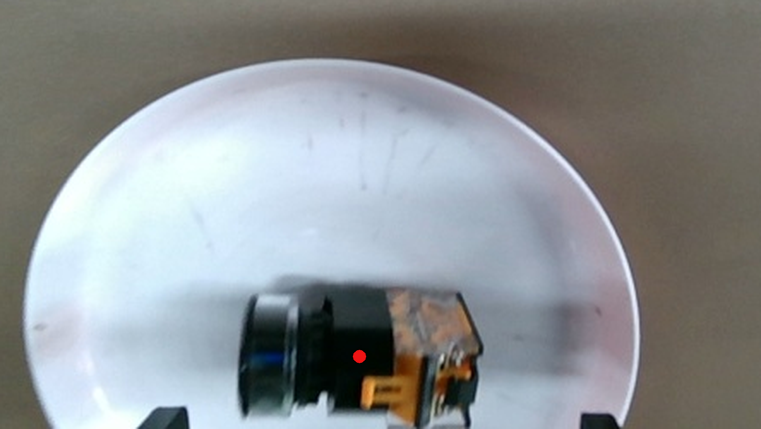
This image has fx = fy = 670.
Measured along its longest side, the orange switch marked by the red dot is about 0.066m.
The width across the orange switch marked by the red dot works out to 0.037m.
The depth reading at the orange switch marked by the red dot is 0.184m.
